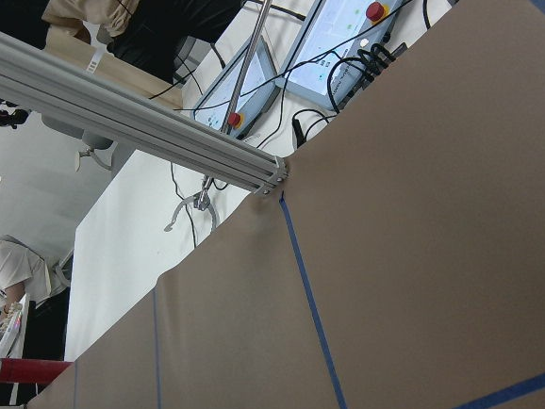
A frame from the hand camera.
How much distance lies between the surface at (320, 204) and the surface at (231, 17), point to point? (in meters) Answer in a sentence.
Between the surface at (320, 204) and the surface at (231, 17), the distance is 1.090 m.
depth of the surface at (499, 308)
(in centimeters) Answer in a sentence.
The range from the camera to the surface at (499, 308) is 39.7 cm.
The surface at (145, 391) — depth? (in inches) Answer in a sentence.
The distance between the lens and the surface at (145, 391) is 32.5 in.
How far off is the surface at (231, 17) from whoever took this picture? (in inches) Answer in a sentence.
From where the picture was taken, the surface at (231, 17) is about 57.8 in away.
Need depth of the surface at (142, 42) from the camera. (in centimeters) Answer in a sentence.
The surface at (142, 42) appears at a camera distance of 154.4 cm.
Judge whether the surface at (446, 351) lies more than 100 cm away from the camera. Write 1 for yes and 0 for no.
0
